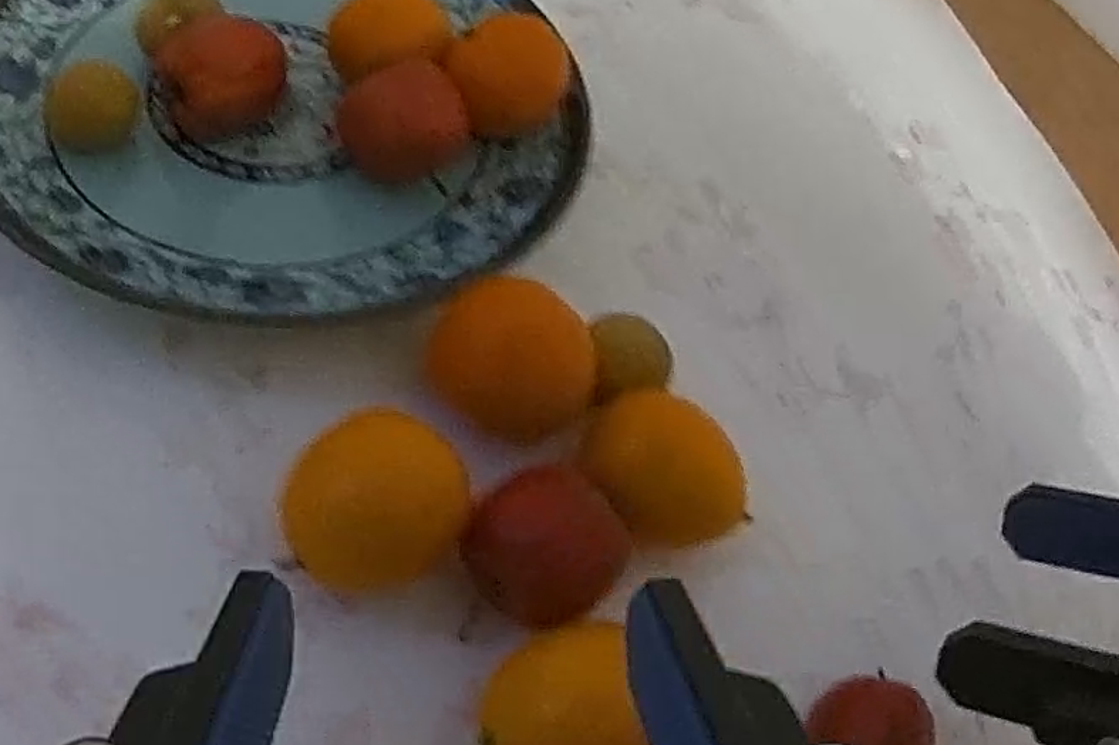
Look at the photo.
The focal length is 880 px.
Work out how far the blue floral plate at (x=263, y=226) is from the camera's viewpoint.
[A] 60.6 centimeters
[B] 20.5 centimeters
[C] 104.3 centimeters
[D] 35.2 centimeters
B
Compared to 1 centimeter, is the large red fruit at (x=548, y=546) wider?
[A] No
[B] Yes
B
